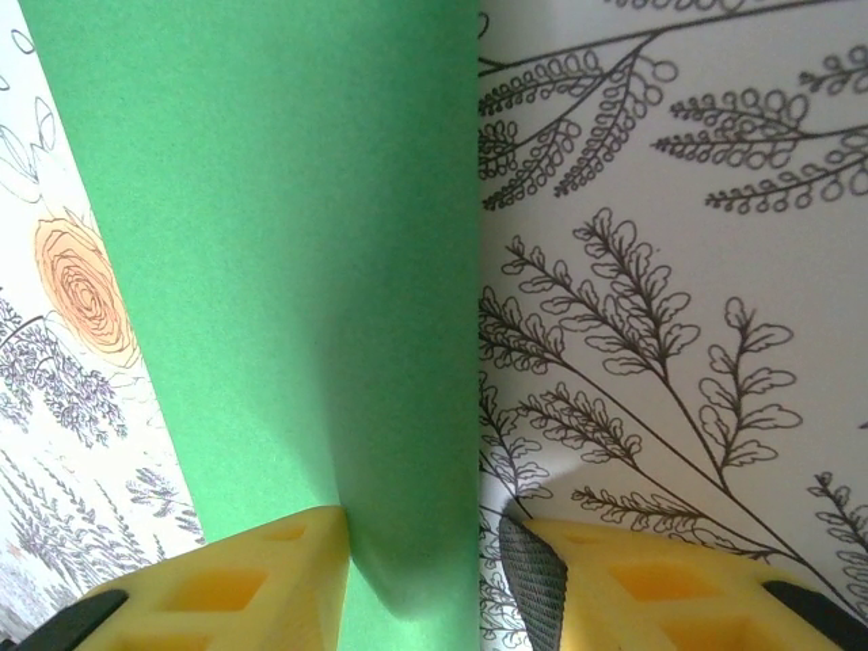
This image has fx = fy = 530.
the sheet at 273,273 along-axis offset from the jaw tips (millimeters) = 12
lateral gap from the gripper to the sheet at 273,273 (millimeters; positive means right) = -28
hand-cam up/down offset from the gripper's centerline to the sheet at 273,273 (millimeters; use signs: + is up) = 43
